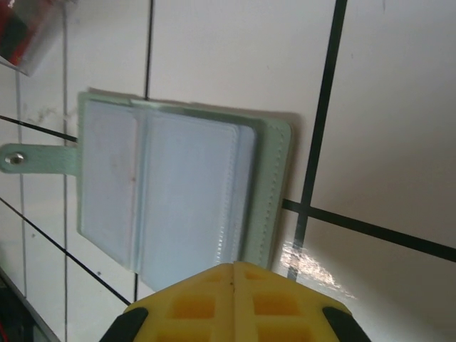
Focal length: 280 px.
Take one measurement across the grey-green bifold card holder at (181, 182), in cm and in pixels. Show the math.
True size: about 10.1 cm
Opposite edges: (126, 267), (152, 102)
Apparent size = sqrt((152 - 126)^2 + (267 - 102)^2) = 167 px
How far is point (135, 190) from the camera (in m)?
0.160
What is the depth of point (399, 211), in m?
0.087
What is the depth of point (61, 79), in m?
0.214
